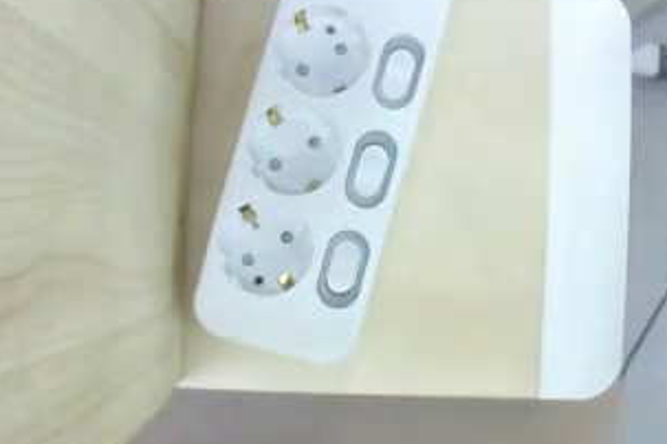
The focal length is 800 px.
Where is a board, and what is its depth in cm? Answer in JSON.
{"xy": [483, 174], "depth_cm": 36.1}
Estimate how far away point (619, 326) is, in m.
0.37
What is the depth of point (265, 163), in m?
0.32
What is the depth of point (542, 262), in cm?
36.5
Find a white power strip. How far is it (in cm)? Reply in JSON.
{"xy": [315, 154], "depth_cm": 31.6}
